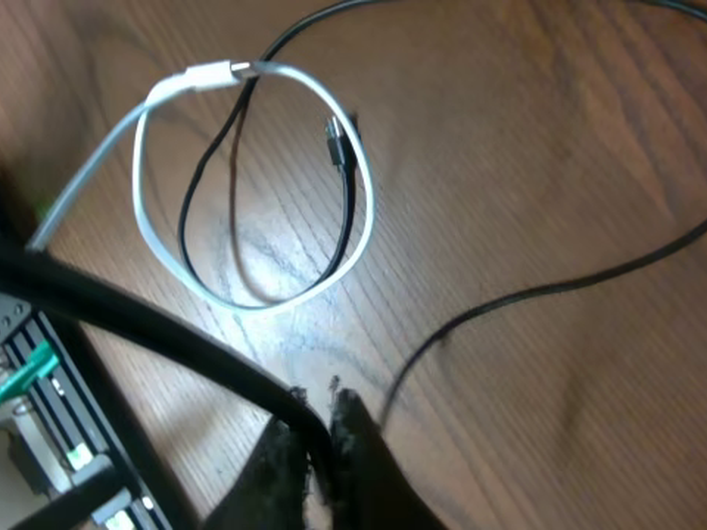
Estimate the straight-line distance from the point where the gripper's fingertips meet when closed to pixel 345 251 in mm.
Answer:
225

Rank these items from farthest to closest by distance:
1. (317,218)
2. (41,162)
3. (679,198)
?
(41,162) → (317,218) → (679,198)

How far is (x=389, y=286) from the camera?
0.309 metres

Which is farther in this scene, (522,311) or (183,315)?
(183,315)

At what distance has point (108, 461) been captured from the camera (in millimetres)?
359

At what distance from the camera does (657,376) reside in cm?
27.3

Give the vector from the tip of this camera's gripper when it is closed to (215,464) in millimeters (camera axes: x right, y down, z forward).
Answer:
(-97, 119, 263)

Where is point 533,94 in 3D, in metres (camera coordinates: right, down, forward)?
(0.100, -0.095, 0.276)

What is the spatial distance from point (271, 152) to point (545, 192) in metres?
0.173

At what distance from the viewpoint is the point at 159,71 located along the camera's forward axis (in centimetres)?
34.0

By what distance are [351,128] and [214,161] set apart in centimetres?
10.4

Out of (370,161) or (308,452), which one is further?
(370,161)

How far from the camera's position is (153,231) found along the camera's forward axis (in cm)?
35.4

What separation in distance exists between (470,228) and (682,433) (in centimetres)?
15.6

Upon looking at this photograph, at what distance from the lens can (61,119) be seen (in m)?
0.371

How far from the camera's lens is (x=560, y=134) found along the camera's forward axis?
0.275m

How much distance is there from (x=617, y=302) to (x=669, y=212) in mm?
53

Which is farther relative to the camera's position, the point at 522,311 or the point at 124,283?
the point at 124,283

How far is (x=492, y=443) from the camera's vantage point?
0.300m

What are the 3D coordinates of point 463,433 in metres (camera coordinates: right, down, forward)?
(0.067, 0.105, 0.304)

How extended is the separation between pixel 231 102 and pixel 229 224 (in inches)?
3.37

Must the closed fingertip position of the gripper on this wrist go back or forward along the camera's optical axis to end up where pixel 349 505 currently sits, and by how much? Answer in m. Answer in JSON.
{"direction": "back", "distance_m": 0.033}

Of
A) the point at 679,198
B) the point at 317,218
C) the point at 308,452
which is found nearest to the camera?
the point at 308,452

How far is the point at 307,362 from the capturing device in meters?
0.329

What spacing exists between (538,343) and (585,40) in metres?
0.169

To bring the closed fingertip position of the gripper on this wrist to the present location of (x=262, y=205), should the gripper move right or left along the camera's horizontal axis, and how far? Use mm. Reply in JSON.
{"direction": "left", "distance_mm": 54}

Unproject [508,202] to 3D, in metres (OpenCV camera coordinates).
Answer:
(0.089, -0.036, 0.285)
